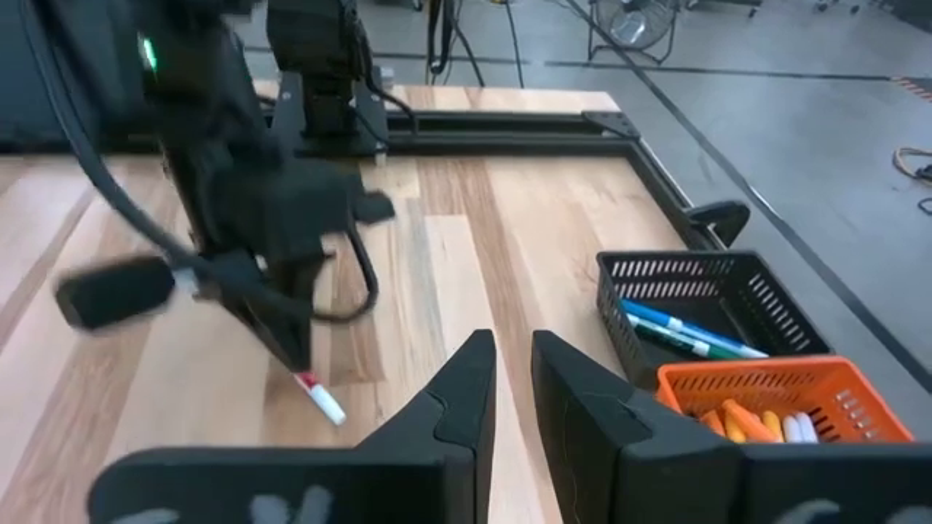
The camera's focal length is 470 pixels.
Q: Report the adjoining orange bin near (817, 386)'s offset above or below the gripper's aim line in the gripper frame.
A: Down: 15.0 cm
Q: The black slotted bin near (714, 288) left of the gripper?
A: No
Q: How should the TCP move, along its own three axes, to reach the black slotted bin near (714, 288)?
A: Right: 21.6 cm; down: 11.7 cm; forward: 30.1 cm
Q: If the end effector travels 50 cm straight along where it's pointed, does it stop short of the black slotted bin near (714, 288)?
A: No
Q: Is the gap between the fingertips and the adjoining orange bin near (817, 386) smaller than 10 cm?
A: No
